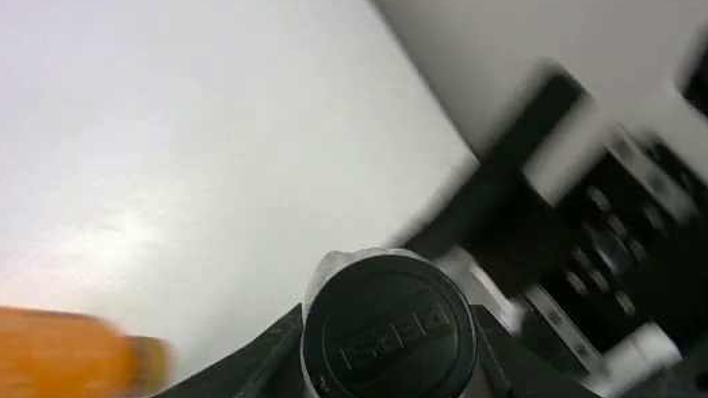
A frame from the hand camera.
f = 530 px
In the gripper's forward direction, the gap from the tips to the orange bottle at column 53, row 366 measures 48 mm.
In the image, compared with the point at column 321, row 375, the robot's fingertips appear higher.
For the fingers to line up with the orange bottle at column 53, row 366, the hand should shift 182 mm to the left.
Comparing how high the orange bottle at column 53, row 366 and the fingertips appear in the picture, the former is lower.
